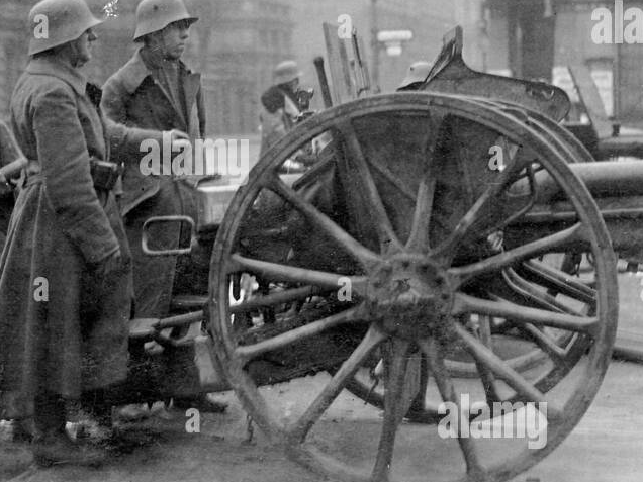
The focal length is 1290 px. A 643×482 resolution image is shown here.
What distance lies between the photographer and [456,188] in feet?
15.3

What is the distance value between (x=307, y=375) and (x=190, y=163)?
1.29 m

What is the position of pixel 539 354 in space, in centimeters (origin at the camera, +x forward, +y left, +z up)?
(618, -101, -53)

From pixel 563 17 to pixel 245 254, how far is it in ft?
88.5

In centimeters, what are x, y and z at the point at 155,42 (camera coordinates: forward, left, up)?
(582, 75, 90)

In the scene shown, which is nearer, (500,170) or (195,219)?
(500,170)

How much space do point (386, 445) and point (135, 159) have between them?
192 cm

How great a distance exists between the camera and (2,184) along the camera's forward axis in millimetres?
6020

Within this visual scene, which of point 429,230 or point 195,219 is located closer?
point 429,230

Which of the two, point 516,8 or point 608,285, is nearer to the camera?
point 608,285

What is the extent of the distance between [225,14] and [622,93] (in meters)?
26.3

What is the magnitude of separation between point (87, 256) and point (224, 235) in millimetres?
707

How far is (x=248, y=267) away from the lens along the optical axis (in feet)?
15.3

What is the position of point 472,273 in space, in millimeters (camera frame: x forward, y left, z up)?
(4531, -517, -111)

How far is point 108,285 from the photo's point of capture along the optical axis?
5.14m

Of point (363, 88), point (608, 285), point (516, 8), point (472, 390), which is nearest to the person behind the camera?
point (608, 285)

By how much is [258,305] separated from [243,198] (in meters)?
0.48

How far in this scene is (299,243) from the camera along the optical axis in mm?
4936

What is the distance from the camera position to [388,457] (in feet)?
14.9

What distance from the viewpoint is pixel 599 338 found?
14.4 ft

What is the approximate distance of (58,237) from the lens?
508cm

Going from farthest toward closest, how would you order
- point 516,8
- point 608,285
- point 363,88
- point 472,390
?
point 516,8 → point 472,390 → point 363,88 → point 608,285

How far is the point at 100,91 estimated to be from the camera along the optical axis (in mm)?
5377
